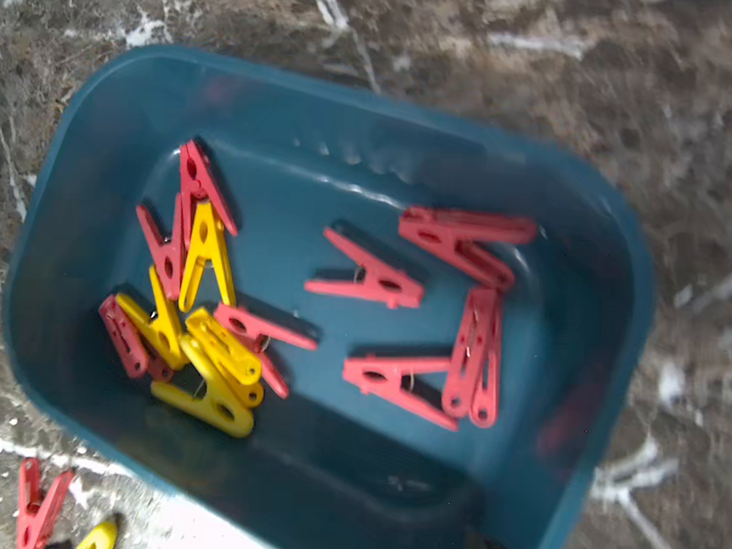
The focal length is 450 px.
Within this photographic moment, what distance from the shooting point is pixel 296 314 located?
23.4cm

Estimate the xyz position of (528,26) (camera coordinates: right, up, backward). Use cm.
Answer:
(7.3, 11.1, -24.8)

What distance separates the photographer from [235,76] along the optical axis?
185mm

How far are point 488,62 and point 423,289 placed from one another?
4.38 inches

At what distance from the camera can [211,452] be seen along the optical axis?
20.7 centimetres

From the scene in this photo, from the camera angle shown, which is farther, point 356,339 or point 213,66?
point 356,339

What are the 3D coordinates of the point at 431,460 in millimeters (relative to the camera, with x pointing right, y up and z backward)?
(29, -83, -221)

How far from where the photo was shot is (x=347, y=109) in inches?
7.16

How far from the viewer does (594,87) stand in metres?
0.242

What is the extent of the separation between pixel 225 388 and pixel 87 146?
0.435 feet

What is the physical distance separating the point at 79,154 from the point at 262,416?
0.506 feet

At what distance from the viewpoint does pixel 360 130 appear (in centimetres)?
19.6

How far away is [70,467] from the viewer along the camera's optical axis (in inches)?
9.19

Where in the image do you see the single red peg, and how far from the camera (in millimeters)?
[367, 285], 222 millimeters

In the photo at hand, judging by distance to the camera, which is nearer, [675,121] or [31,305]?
[31,305]

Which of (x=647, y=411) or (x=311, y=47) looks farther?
(x=311, y=47)

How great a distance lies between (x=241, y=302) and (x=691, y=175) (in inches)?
8.29

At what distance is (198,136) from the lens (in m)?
0.245
